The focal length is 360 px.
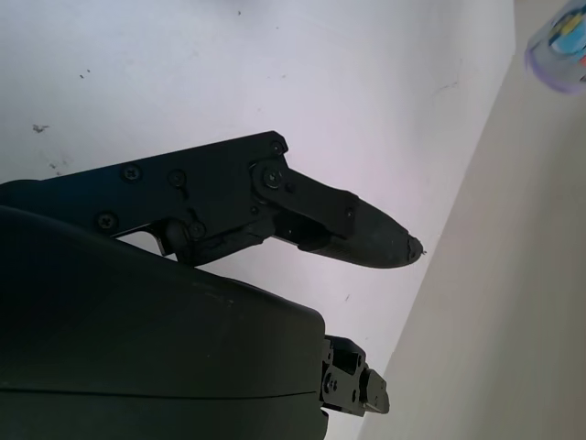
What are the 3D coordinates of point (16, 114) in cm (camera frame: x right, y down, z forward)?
(-12.8, -4.8, 16.0)

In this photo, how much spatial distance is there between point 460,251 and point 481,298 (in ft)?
0.270

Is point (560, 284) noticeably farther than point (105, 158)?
Yes

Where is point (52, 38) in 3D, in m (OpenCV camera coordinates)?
(-0.115, -0.085, 0.165)

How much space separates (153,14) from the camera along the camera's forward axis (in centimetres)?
19.7

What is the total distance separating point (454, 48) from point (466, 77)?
0.070 metres

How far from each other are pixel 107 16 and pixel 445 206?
1.766ft

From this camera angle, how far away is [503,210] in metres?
0.626

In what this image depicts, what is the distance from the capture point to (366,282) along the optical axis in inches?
17.10

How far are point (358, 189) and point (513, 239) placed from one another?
0.381 m

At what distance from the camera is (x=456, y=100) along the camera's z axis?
54.8 centimetres

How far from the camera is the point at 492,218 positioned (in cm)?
62.4

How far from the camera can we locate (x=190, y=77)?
0.219 metres

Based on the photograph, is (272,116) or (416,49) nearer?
(272,116)

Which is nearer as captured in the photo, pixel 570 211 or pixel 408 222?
pixel 408 222

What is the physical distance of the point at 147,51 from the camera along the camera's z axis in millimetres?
198

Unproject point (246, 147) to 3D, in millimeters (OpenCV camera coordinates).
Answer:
(-13, -18, 87)

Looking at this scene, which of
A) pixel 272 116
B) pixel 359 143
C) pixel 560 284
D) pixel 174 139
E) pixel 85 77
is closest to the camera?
pixel 85 77

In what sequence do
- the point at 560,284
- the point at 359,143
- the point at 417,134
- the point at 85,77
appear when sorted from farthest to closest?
1. the point at 560,284
2. the point at 417,134
3. the point at 359,143
4. the point at 85,77

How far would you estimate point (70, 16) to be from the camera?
0.169 meters

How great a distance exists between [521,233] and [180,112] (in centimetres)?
60.3

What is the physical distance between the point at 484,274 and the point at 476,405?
0.202 meters

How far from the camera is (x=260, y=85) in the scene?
26.0 cm
